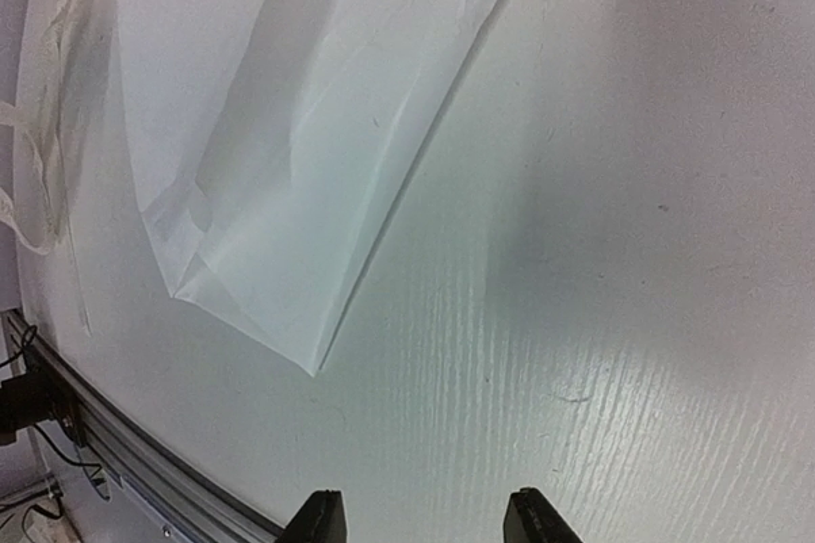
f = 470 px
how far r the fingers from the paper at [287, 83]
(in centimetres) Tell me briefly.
The gap between the jaw tips and the paper at [287, 83] is about 16.1 centimetres.
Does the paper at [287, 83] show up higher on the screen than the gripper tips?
Yes.
